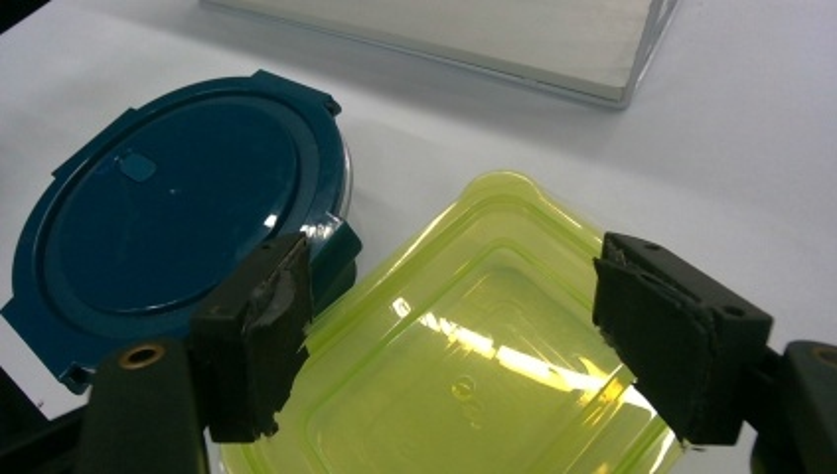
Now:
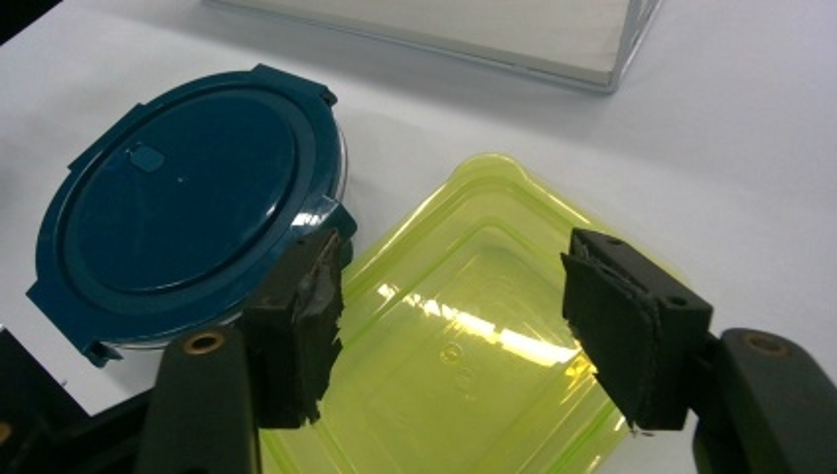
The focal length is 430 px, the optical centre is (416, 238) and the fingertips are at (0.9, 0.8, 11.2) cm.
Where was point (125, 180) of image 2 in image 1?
[113, 190]
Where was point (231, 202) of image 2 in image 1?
[227, 216]
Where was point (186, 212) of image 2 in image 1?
[178, 226]
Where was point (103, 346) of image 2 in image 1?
[84, 372]
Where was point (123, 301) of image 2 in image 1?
[108, 322]
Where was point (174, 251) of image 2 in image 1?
[165, 269]
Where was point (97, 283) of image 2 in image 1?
[79, 302]
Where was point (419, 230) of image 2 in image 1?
[428, 250]
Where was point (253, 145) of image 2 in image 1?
[252, 155]
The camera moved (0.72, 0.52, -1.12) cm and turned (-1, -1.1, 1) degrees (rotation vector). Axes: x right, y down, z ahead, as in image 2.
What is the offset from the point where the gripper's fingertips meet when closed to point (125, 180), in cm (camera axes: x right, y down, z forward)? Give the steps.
Same point in image 1: (113, 190)
Lens distortion: small
Without the rotation = (113, 190) rotated by (1, 1.1, -1) degrees = (124, 188)
Shift in y = 188 - 180 = 8 px, too small to triangulate
Depth by eye ≈ 20.4 cm
Right of the camera ≈ -14.0 cm
Down from the camera ≈ -2.8 cm
Offset = (right, down, depth) - fingertips = (-14.0, -2.8, 20.4) - (0.9, 0.8, 11.2) = (-14.9, -3.6, 9.2) cm
Between the fingers? no
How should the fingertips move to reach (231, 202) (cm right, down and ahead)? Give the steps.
Same point in image 1: (227, 216)
Lens distortion: small
Without the rotation = (227, 216) rotated by (1, 1.1, -1) degrees = (236, 212)
Shift in y = 212 - 202 = 10 px
Pixels from centre = 212 - 238 = -26 px
Depth = (focal length · move down - pixels from centre · move ahead) / shift = (430 · 0.52 - (-26) · (-1.12)) / 10 = (223.6 - 29.12) / 10 = 194.48 / 10 = 19.4 cm
Right of the camera = (x - centre x) · depth / focal length = (231 - 416) · 19.4 / 430 = -8.3 cm
Down from the camera = (y - centre y) · depth / focal length = (202 - 238) · 19.4 / 430 = -1.6 cm
Offset = (right, down, depth) - fingertips = (-8.3, -1.6, 19.4) - (0.9, 0.8, 11.2) = (-9.2, -2.4, 8.2) cm
Between the fingers? no
